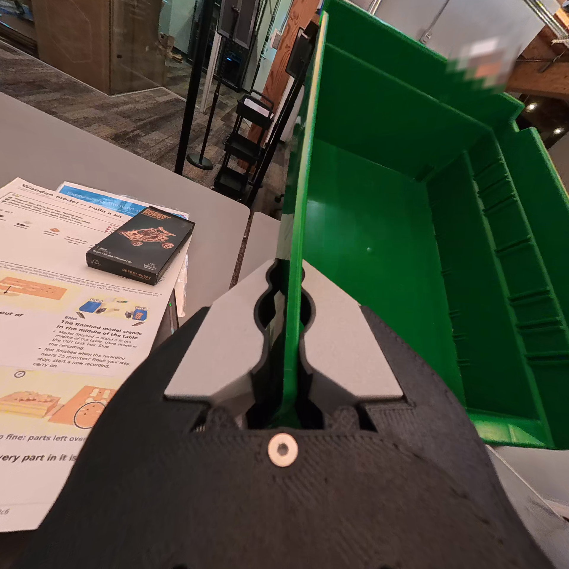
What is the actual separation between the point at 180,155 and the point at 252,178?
102.5 centimetres

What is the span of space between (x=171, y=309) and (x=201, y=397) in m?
0.316

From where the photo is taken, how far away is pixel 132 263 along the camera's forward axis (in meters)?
0.342

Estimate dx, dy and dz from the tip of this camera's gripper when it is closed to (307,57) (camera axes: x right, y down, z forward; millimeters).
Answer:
(181, -1802, 1759)

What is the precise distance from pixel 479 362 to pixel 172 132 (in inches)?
121.55

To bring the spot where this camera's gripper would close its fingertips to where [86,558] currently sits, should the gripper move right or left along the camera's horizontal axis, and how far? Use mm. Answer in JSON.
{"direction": "left", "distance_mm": 31}

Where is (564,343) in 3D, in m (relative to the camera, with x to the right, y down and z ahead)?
(0.191, 0.040, 0.163)

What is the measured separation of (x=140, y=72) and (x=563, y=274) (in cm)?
395.1

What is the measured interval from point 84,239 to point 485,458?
49.5cm

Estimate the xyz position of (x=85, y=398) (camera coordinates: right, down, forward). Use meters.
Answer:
(-0.181, 0.104, 0.218)

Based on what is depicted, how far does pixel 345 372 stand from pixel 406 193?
0.281 meters

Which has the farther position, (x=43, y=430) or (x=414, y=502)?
(x=43, y=430)

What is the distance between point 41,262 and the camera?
310mm

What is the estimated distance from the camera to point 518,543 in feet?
0.134

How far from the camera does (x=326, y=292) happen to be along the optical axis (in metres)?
0.102

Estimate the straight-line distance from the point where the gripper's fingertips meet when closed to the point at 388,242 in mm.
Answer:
146

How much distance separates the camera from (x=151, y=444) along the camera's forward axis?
53 millimetres

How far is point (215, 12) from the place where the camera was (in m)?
3.738

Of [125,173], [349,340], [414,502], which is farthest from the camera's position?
[125,173]

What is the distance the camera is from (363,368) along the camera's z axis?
0.070m

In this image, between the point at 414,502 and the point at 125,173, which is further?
the point at 125,173

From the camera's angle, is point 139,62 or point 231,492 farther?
point 139,62

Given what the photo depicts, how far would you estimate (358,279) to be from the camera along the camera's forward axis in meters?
0.219

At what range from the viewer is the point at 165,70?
10.548ft

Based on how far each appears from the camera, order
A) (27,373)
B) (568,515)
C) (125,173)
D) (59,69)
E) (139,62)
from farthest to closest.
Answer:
(139,62) > (59,69) > (125,173) > (568,515) > (27,373)

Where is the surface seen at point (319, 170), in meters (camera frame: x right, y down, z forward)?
(0.037, -0.121, 0.254)

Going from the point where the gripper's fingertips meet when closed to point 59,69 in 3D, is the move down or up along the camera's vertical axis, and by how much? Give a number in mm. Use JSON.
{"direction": "up", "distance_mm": 1970}
